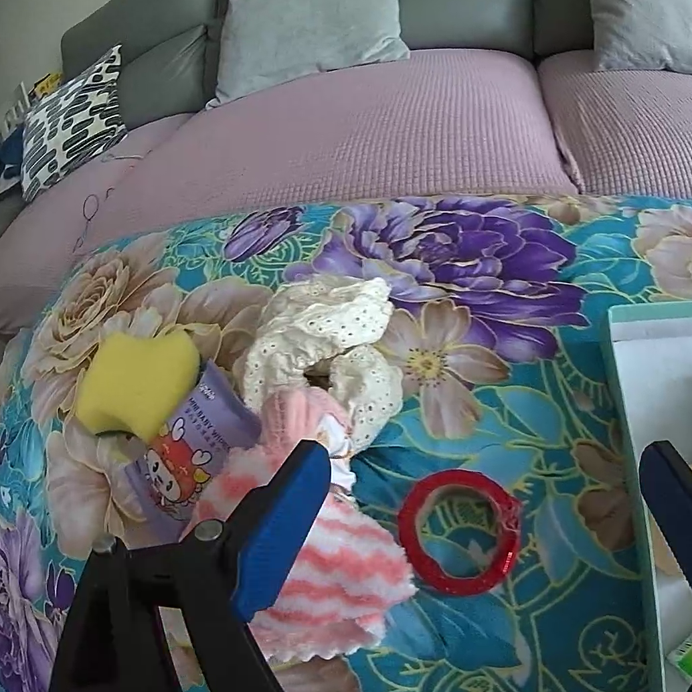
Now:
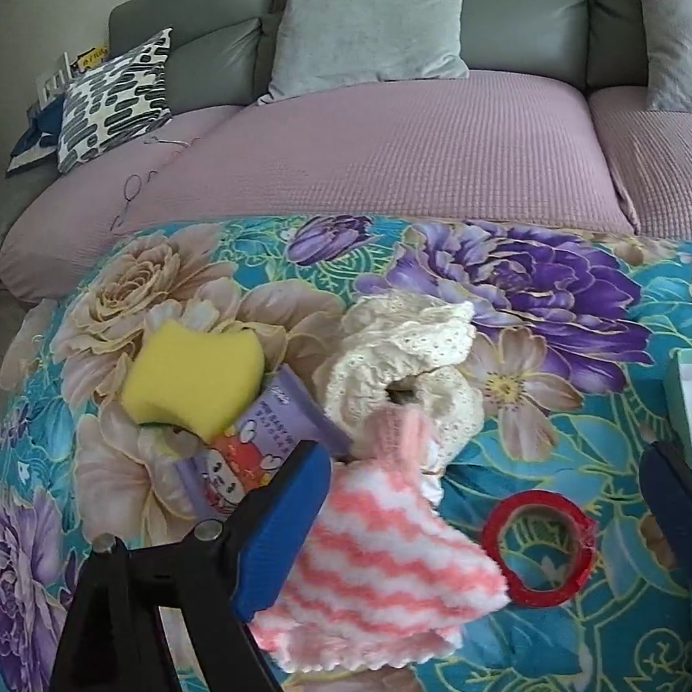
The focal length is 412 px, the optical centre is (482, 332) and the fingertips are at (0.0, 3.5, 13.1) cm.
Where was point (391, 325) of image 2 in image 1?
[300, 310]
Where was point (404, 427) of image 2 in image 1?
[289, 409]
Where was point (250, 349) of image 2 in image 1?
[185, 349]
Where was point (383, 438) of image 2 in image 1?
[271, 422]
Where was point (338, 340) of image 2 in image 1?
[256, 330]
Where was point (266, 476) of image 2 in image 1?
[200, 471]
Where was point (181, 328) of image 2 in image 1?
[126, 338]
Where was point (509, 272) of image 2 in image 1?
[434, 244]
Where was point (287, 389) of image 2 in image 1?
[213, 385]
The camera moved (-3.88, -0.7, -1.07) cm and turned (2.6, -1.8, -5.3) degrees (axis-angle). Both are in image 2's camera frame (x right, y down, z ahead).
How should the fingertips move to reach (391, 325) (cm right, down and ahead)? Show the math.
In image 1: (300, 310)
Lens distortion: too large to triangulate
Depth ≈ 20.8 cm
Right of the camera = (x − centre x) × depth ÷ focal length = (391 − 482) × 20.8 ÷ 412 = -4.6 cm
Down from the camera = (y − centre y) × depth ÷ focal length = (325 − 332) × 20.8 ÷ 412 = -0.4 cm
From the fingertips = (right, down, depth) − fingertips = (-4.6, -0.4, 20.8) − (0.0, 3.5, 13.1) = (-4.6, -3.9, 7.7) cm
Would closing now pinch that exact spot? no
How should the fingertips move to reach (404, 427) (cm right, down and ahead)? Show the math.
In image 1: (289, 409)
Lens distortion: too large to triangulate
Depth ≈ 14.5 cm
Right of the camera = (x − centre x) × depth ÷ focal length = (404 − 482) × 14.5 ÷ 412 = -2.7 cm
Down from the camera = (y − centre y) × depth ÷ focal length = (427 − 332) × 14.5 ÷ 412 = 3.3 cm
From the fingertips = (right, down, depth) − fingertips = (-2.7, 3.3, 14.5) − (0.0, 3.5, 13.1) = (-2.7, -0.2, 1.4) cm
Would closing now pinch that exact spot? maybe
